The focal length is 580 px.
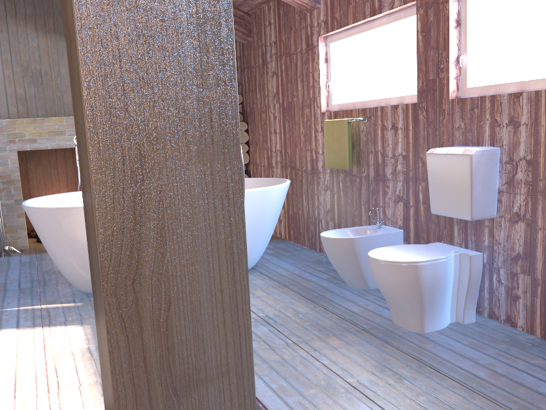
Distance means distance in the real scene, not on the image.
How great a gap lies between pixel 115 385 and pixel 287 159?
4508 millimetres

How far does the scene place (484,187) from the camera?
9.64 feet

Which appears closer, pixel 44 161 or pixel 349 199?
pixel 349 199

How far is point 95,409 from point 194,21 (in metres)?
1.82

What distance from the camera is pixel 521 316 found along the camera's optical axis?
9.53 ft

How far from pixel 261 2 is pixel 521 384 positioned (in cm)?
424

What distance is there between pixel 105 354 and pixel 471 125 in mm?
2581

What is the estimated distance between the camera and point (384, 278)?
9.53ft

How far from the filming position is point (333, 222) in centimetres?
467

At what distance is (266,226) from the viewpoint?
4.23 m

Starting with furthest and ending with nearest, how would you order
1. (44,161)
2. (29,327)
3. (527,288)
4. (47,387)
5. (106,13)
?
(44,161) → (29,327) → (527,288) → (47,387) → (106,13)

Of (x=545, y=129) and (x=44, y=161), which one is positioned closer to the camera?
(x=545, y=129)

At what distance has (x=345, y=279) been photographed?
3.78 metres

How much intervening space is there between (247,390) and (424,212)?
2.69 meters

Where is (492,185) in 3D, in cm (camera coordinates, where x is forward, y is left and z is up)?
(295, -110, 10)

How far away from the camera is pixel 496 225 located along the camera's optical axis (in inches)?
119

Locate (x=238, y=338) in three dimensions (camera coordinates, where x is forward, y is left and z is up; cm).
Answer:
(104, 6, -24)

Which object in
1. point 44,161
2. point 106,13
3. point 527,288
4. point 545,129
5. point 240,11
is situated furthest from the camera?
point 44,161

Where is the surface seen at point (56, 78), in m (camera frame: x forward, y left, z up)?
(5.92, 2.22, 1.30)

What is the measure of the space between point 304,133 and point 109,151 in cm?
416

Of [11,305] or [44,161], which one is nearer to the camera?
[11,305]

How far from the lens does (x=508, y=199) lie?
2918 mm

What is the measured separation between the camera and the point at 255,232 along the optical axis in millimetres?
4169
